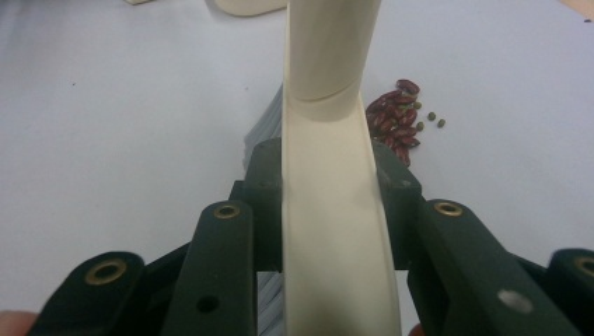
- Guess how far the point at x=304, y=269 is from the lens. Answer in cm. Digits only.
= 7.1
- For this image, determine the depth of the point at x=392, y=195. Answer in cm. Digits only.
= 7.8
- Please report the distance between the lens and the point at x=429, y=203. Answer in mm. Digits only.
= 76
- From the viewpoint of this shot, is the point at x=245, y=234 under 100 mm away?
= yes
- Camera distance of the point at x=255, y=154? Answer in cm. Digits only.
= 9.7
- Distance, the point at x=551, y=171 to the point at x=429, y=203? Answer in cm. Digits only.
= 15.0
